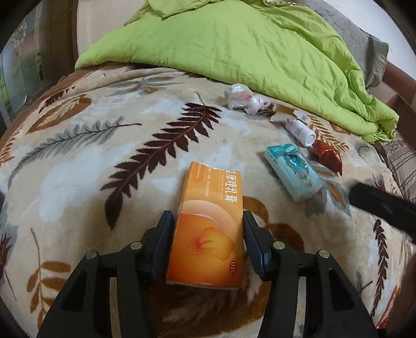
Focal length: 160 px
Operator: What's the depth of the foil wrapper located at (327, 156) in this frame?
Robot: That's 20.8 centimeters.
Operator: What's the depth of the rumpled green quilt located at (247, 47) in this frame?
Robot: That's 33.6 centimeters.
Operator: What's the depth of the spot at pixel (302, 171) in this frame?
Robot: That's 16.3 centimeters.
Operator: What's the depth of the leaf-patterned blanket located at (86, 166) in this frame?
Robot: That's 13.6 centimeters.
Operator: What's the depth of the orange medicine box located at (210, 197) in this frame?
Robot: That's 11.9 centimeters.
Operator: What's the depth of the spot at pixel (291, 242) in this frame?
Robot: That's 12.8 centimeters.
